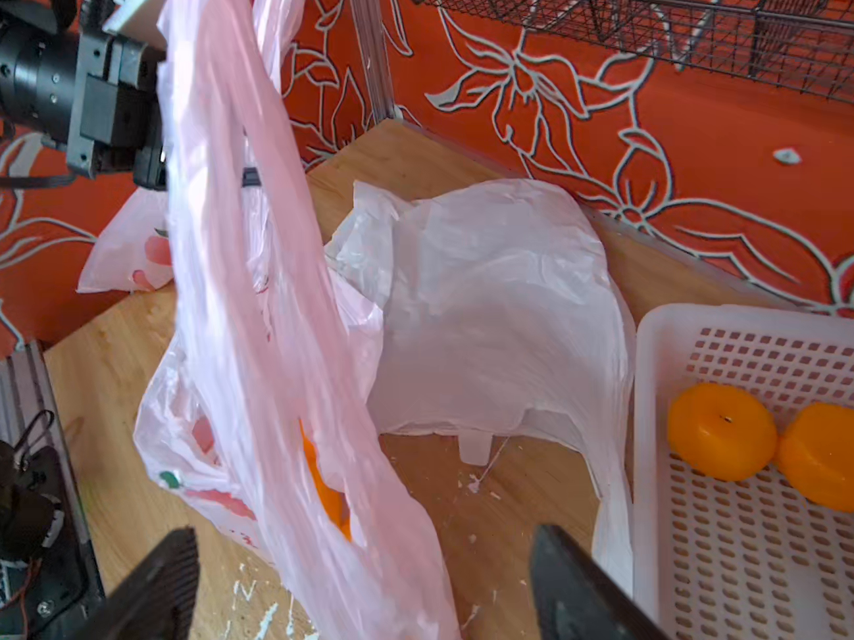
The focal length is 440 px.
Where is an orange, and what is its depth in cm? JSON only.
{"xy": [723, 433], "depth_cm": 36.3}
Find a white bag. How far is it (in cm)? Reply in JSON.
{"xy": [481, 266], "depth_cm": 55.3}
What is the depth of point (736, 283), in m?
0.517
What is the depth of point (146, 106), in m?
0.242
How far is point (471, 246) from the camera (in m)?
0.564
